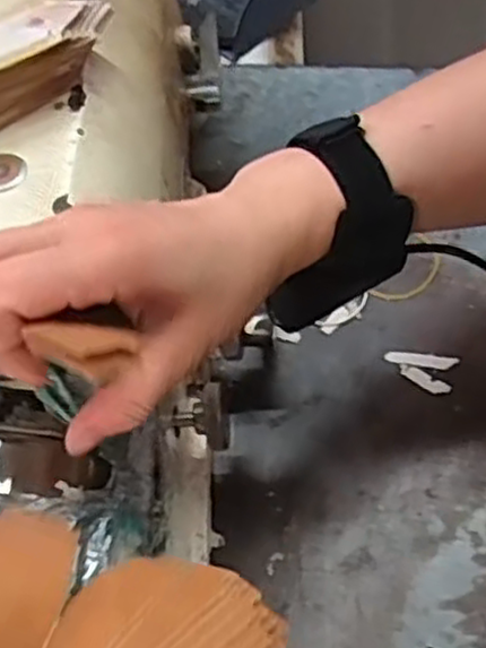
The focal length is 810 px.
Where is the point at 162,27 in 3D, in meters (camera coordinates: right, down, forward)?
(-0.047, -0.176, 0.511)

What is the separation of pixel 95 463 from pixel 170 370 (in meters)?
0.06

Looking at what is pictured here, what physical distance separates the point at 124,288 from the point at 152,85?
22.1 centimetres

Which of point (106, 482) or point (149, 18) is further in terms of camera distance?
point (149, 18)

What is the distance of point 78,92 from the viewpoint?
0.43 m

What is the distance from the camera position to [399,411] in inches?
18.19

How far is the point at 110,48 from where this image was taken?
0.45m

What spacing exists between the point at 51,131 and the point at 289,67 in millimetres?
254

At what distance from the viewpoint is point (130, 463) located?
340 mm

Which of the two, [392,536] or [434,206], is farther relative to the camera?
[392,536]

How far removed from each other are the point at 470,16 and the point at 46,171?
0.50 meters

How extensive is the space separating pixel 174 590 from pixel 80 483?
7.1 centimetres

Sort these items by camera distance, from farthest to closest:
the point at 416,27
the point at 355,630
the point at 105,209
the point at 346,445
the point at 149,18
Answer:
the point at 416,27 → the point at 149,18 → the point at 346,445 → the point at 355,630 → the point at 105,209

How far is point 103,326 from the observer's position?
0.29 metres

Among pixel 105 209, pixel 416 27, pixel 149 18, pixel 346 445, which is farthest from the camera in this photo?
pixel 416 27

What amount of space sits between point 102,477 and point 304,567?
143mm

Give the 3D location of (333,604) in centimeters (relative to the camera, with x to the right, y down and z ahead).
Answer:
(4.6, 14.4, 40.5)

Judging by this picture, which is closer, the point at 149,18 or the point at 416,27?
the point at 149,18

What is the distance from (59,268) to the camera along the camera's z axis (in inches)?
11.01

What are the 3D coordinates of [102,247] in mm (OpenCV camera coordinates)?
(-47, -26, 286)

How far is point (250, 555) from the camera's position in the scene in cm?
42.6

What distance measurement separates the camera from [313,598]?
408mm

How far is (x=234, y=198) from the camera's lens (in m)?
0.33
